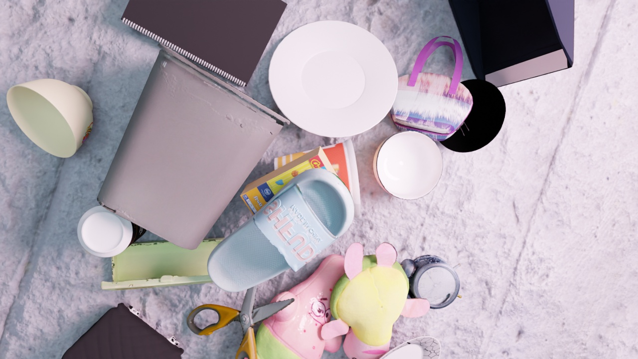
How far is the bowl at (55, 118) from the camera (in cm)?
67.4
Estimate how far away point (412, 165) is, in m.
0.735
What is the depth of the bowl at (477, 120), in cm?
77.2
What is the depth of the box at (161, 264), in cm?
72.4
